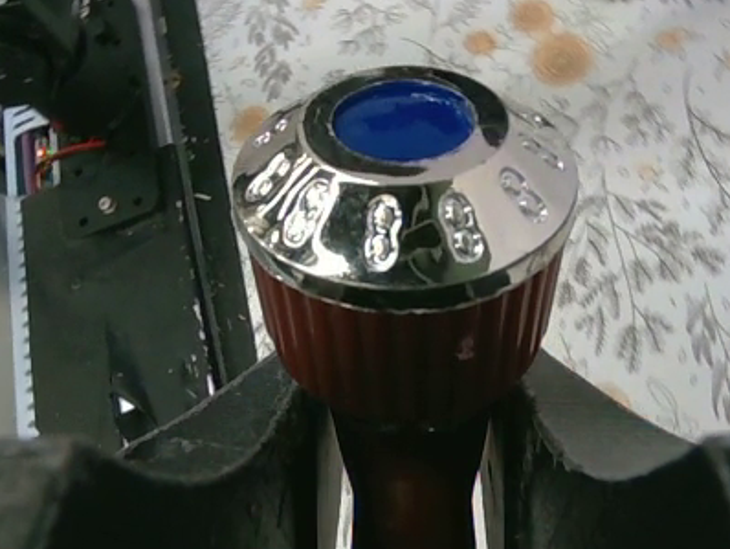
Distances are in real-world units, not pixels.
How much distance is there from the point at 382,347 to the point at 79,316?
432 mm

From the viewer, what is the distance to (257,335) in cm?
43.8

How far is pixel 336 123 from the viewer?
8.2 cm

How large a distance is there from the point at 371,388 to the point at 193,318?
0.38 metres

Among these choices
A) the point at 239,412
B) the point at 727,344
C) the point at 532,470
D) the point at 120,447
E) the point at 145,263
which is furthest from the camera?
the point at 145,263

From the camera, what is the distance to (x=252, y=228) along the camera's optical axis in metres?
0.08

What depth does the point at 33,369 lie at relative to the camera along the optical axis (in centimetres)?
46.7

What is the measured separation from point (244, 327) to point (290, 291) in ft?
1.23

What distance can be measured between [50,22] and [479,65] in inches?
10.07

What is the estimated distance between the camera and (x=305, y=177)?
0.08m

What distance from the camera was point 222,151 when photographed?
0.49m

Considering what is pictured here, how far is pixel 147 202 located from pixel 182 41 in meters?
0.14

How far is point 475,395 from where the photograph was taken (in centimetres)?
8.7

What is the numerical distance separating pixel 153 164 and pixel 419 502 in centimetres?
42.8

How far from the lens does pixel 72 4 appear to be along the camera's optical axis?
42.4 centimetres

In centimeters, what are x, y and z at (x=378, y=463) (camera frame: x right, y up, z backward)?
(0.2, -2.6, -10.1)

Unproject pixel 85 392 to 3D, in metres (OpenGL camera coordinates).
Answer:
(-0.167, -0.070, -0.450)

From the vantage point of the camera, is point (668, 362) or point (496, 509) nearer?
point (496, 509)

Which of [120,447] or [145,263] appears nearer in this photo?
[120,447]

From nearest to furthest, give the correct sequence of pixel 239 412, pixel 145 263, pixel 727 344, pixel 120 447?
pixel 239 412, pixel 727 344, pixel 120 447, pixel 145 263

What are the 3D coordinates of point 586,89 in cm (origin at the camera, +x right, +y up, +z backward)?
(13.7, 11.5, -43.1)

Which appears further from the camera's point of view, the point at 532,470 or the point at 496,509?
the point at 496,509

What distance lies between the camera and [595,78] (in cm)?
43.1
